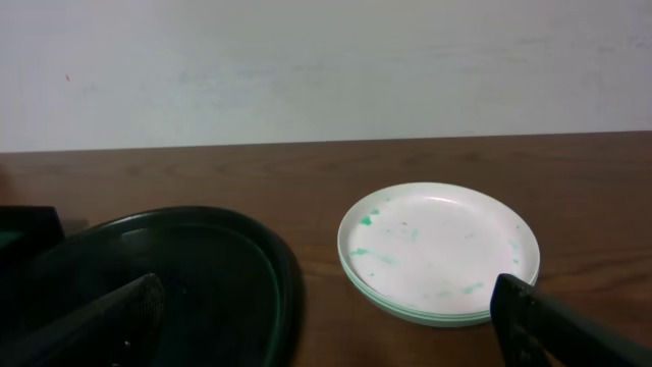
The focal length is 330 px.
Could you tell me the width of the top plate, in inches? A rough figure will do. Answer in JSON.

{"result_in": 7}

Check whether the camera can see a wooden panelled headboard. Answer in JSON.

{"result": false}

